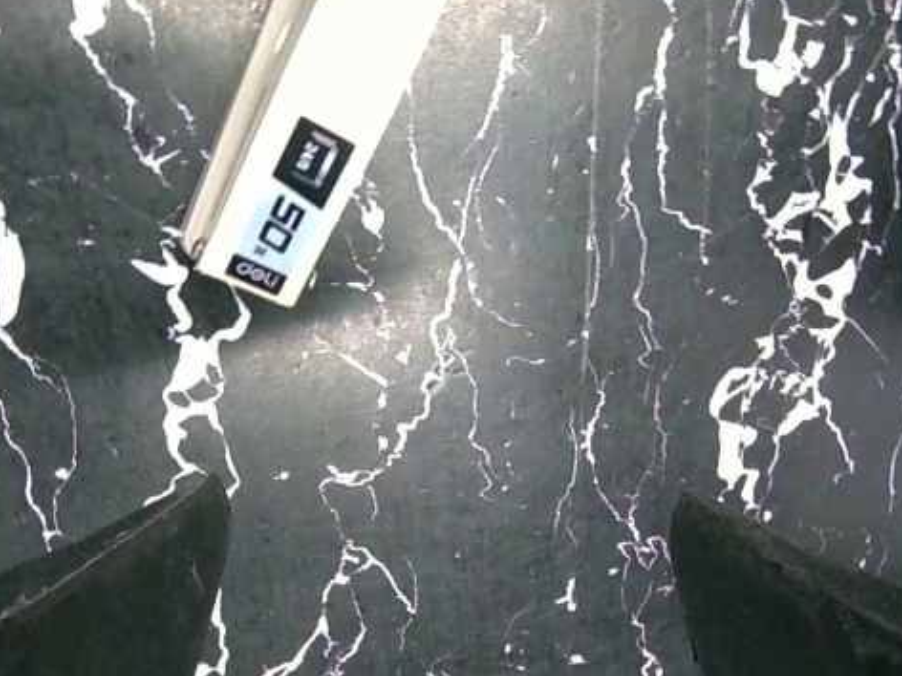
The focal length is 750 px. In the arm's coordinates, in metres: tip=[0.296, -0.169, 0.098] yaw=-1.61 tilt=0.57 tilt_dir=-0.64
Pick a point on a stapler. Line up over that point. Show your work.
Stapler: at (356, 12)
Going straight down, the gripper lands at: (352, 366)
Gap right in the picture ≈ -0.006 m
Gap up in the picture ≈ 0.091 m
Picture right, in the arm's axes = (cos(yaw), sin(yaw)) = (cos(-1.61), sin(-1.61)) = (-0.039, -0.999)
Picture up, in the arm's axes = (-sin(yaw), cos(yaw)) = (0.999, -0.039)
Move = gap right * picture right + gap up * picture up = -0.006 * (-0.039, -0.999) + 0.091 * (0.999, -0.039) = (0.091, 0.002) m
New position = tip + move = (0.296, -0.169) + (0.091, 0.002) = (0.387, -0.167) m
Distance to move = sqrt(0.091^2 + 0.002^2) = 0.091 m
Lined up to begin with (within 0.02 m)? 0.091 >= 0.02, so no
